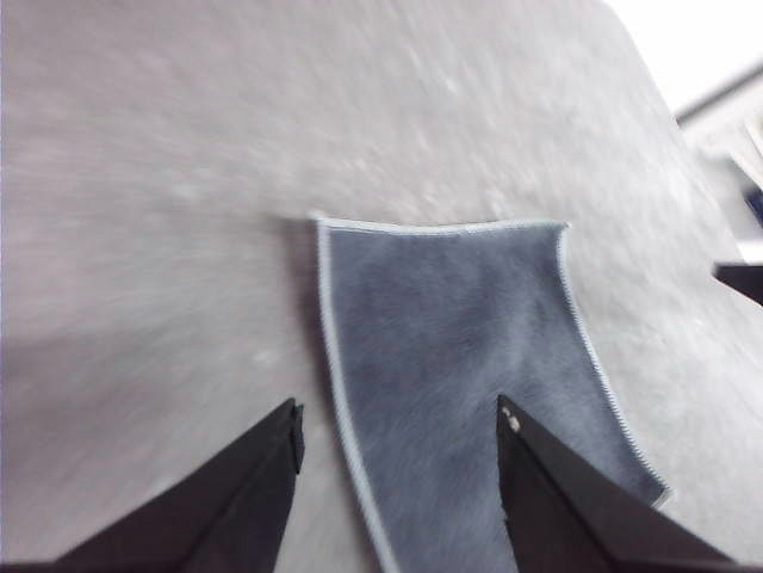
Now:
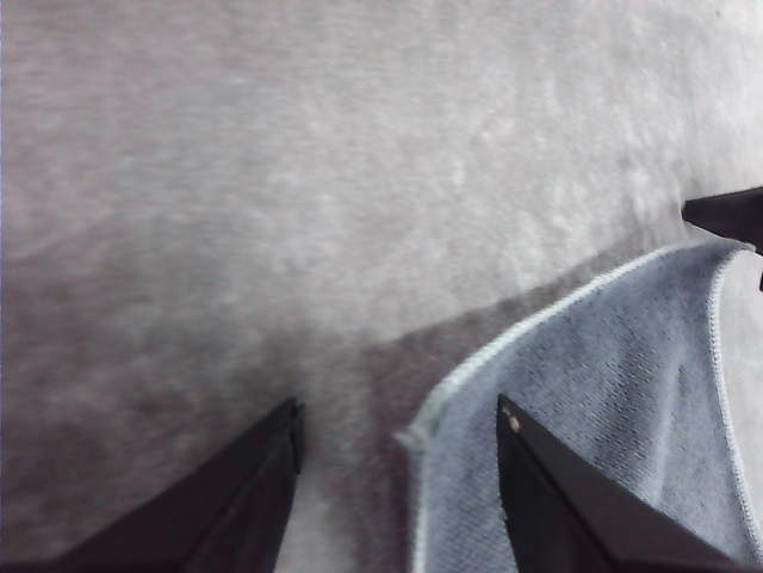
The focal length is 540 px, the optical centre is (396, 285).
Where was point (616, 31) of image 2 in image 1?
[473, 119]
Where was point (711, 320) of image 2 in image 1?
[569, 287]
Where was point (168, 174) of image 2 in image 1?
[218, 131]
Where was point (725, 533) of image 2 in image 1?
[597, 424]
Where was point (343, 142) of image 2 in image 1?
[295, 136]
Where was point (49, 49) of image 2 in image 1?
[177, 85]
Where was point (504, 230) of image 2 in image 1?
[390, 194]
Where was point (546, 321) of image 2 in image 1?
[416, 237]
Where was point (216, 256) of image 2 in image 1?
[236, 163]
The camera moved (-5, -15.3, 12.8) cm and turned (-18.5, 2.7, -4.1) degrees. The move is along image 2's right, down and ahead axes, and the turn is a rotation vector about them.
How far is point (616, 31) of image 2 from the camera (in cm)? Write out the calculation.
Match in image 1: (473, 119)
Lens distortion: small
Without the rotation = (473, 119) rotated by (18.5, -2.7, 4.1) degrees = (479, -93)
Parallax in x = 479 - 616 = -137 px
Pixels from centre = 479 - 396 = 83 px
Depth = (focal length · move right - pixels from centre · move ahead) / parallax = (540 · (-5) - 83 · 12.8) / (-137) = (-2700 - 1062.4) / (-137) = -3762.4 / (-137) = 27.5 cm
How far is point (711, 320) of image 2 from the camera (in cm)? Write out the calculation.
Match in image 1: (569, 287)
Lens distortion: small
Without the rotation = (569, 287) rotated by (18.5, -2.7, 4.1) degrees = (555, 120)
Parallax in y = 120 - 320 = -200 px
Pixels from centre = 120 - 285 = -165 px
Depth = (focal length · move down - pixels from centre · move ahead) / parallax = (540 · (-15.3) - (-165) · 12.8) / (-200) = (-8262 - (-2112)) / (-200) = -6150 / (-200) = 30.8 cm
